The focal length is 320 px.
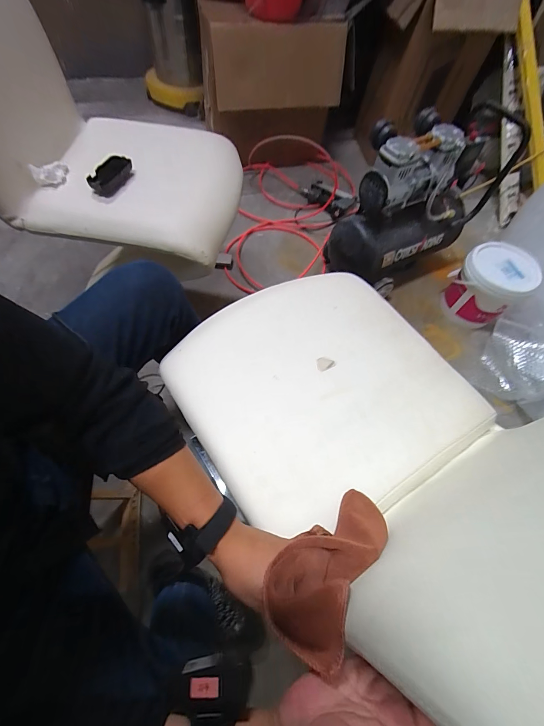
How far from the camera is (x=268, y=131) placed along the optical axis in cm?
127.8

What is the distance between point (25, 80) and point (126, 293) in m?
0.755

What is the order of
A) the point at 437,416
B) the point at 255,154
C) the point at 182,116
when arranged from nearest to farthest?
1. the point at 437,416
2. the point at 255,154
3. the point at 182,116

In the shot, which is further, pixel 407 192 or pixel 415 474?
pixel 407 192

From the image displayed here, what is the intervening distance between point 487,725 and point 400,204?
1.038m

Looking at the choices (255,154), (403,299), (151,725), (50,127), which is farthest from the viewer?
(255,154)

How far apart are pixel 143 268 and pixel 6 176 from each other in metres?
0.422

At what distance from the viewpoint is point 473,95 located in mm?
1446

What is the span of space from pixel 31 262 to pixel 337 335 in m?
1.165

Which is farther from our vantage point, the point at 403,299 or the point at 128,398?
the point at 403,299

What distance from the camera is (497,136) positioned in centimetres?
134.2

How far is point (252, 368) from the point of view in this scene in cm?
52.0

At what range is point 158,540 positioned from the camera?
0.739m

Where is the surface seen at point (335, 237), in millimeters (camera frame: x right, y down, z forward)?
(203, -404, 1074)

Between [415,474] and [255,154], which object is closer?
[415,474]

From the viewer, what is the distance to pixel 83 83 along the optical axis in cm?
168.0

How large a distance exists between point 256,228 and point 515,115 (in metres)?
1.080

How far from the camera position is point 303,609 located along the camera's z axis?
0.277 m

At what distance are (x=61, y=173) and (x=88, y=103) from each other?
1.433m

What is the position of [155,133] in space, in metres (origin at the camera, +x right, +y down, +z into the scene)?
(-0.294, -0.571, 0.811)

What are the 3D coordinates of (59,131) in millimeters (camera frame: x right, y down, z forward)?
(-592, -636, 883)

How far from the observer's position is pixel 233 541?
0.333 m

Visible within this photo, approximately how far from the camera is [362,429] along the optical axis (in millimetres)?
490
